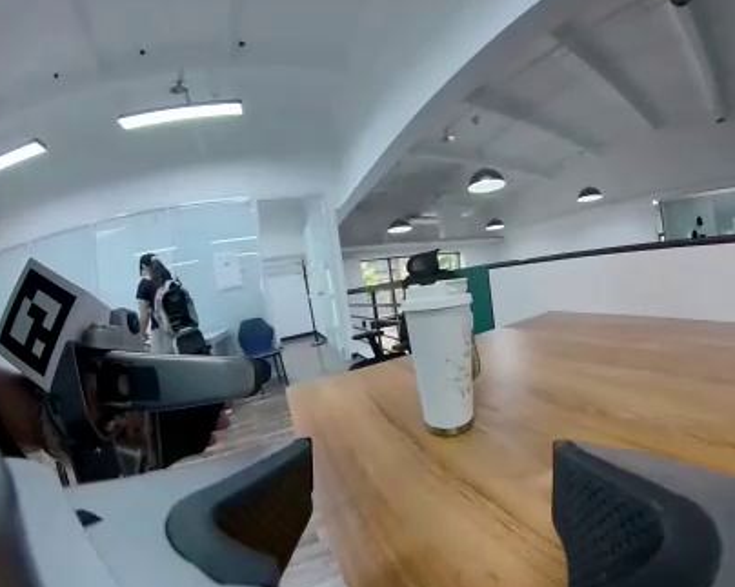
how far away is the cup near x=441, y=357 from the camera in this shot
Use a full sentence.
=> Relative to the camera, the cup near x=441, y=357 sits at a depth of 1.0 ft.
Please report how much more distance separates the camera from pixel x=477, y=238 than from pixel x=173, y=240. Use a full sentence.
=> The distance from the camera to pixel x=477, y=238 exceeds that to pixel x=173, y=240 by 9.9 ft.
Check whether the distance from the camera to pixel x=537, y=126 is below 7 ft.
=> no
